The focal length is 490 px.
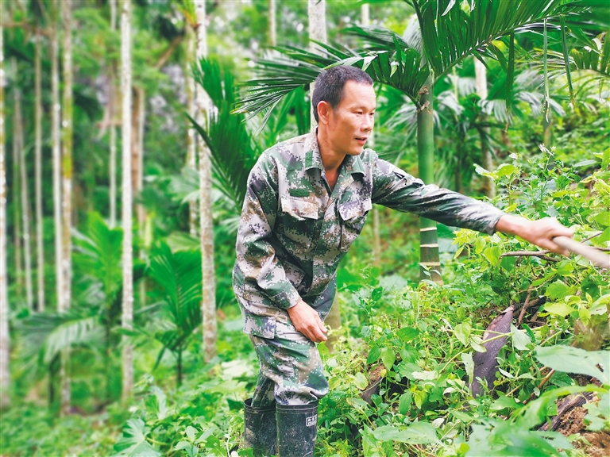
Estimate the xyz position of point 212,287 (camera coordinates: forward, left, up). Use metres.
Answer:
(4.49, 0.85, -0.54)

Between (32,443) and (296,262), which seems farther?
(32,443)

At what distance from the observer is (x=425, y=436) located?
5.50 feet

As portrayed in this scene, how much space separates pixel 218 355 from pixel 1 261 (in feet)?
23.5

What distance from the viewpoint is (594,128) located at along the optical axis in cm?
402

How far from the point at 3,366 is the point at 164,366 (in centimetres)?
563

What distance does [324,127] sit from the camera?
1997 millimetres

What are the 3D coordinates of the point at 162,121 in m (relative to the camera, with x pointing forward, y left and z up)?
(19.38, 5.64, 4.22)

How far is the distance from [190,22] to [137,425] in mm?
3586

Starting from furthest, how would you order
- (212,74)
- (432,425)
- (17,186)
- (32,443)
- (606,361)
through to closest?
(17,186)
(32,443)
(212,74)
(432,425)
(606,361)

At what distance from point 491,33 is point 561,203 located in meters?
0.90

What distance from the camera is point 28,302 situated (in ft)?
45.1

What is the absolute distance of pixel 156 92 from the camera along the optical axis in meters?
15.7

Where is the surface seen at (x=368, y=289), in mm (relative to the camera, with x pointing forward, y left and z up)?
(2416, -311, -303)

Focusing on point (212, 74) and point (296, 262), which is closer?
point (296, 262)

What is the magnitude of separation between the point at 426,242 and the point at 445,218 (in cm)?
71

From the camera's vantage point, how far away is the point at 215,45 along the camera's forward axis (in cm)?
1516

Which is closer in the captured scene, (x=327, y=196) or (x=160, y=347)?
(x=327, y=196)

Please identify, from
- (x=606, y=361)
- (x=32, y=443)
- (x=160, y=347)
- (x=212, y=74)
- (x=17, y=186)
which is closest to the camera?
(x=606, y=361)

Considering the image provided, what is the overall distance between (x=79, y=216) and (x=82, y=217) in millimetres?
122

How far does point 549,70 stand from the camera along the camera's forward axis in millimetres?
2941

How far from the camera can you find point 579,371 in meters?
1.35

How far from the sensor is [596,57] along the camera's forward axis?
98.4 inches
